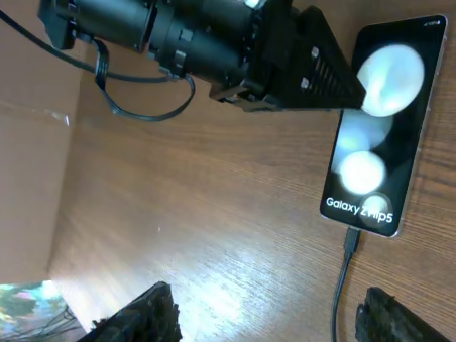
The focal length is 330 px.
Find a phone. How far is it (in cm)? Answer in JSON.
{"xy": [400, 45], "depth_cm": 25.3}
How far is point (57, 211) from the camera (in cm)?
78.9
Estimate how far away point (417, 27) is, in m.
0.25
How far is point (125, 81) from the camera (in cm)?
61.0
